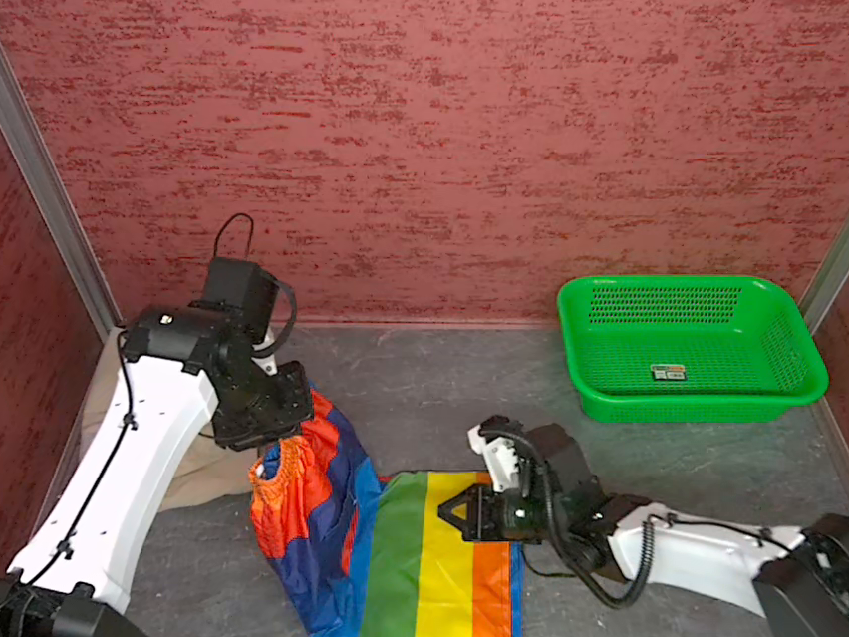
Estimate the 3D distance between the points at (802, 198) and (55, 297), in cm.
114.4
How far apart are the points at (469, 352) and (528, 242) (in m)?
0.20
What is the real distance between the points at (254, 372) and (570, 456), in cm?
32.5
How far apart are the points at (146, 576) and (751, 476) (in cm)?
86.3
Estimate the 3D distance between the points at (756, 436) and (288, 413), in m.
0.76
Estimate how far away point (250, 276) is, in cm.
63.7
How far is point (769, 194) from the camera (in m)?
1.07
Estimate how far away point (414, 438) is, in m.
1.10
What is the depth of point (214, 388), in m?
0.56
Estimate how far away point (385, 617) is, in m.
0.87
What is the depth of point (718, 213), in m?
1.10
